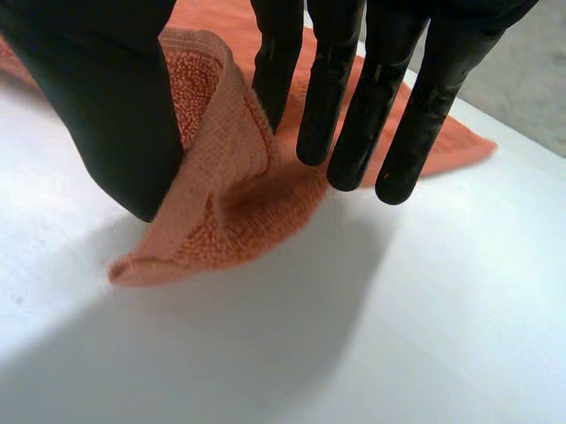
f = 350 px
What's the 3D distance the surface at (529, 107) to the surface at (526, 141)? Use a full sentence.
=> Between the surface at (529, 107) and the surface at (526, 141), the distance is 5.3 centimeters.
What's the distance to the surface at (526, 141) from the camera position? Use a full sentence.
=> The surface at (526, 141) appears at a camera distance of 52.0 centimeters.
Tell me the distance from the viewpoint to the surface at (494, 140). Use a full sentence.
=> The distance between the lens and the surface at (494, 140) is 46.6 centimeters.
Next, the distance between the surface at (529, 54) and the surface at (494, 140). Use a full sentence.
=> From the surface at (529, 54) to the surface at (494, 140) it is 15.3 centimeters.
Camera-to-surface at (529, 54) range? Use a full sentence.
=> Seen from the camera, the surface at (529, 54) lies at a depth of 49.8 centimeters.
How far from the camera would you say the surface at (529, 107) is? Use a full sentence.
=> From the viewpoint of this photo, the surface at (529, 107) is 52.2 centimeters away.
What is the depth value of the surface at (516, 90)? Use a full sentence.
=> The surface at (516, 90) lies at roughly 52.2 centimeters from the camera.
